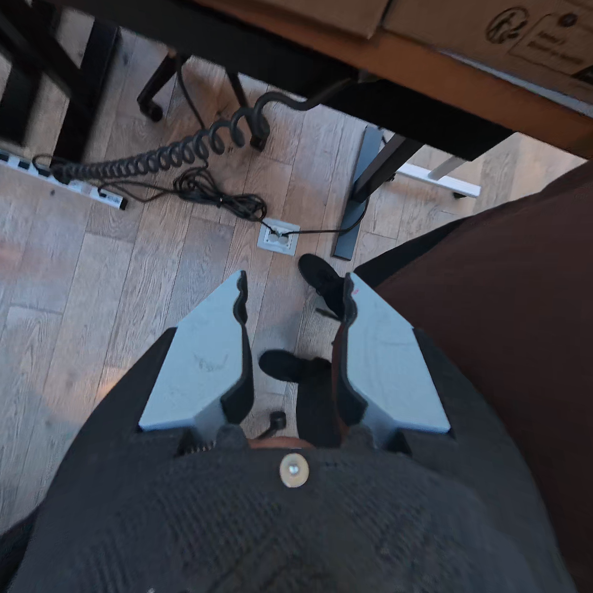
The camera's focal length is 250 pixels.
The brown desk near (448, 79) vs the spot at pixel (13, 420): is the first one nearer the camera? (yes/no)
Yes
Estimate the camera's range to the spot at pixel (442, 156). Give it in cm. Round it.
110 centimeters
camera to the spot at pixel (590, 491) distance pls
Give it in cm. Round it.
8 centimeters
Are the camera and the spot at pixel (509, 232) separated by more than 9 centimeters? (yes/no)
Yes
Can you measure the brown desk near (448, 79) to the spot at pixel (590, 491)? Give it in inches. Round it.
10 inches
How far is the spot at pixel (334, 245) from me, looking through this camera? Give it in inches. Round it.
40 inches
